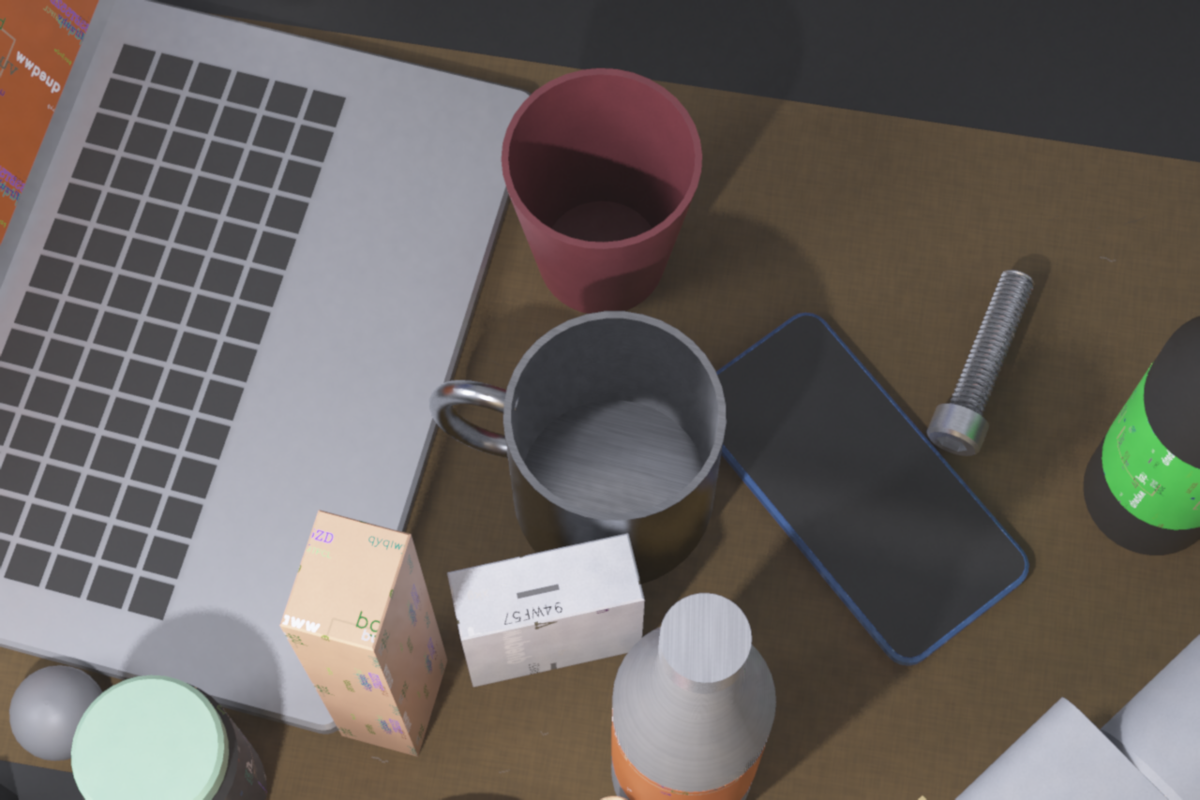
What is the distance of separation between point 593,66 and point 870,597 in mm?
293

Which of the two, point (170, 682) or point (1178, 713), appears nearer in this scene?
point (1178, 713)

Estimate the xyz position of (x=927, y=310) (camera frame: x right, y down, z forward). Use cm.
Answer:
(15.1, -4.1, 99.7)

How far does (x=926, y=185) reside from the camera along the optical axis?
101.9 centimetres

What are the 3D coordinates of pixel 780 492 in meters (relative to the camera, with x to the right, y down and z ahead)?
(0.080, 0.041, 0.958)

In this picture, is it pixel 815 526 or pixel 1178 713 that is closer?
pixel 1178 713

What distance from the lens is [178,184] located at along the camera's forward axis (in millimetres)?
1006

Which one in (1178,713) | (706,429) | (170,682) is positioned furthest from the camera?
(706,429)

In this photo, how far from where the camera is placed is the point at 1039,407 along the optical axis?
0.981 metres

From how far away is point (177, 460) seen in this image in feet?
3.148

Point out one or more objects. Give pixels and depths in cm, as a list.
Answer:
- bottle (692, 706): 73.7 cm
- box (367, 631): 74.8 cm

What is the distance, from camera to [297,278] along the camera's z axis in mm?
990

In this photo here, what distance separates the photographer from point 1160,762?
75.7 centimetres

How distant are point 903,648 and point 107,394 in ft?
1.215

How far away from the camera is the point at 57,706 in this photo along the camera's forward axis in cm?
89.3

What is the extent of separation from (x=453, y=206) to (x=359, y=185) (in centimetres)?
4.5

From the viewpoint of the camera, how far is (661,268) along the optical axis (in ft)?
3.178

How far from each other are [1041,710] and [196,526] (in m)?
0.376
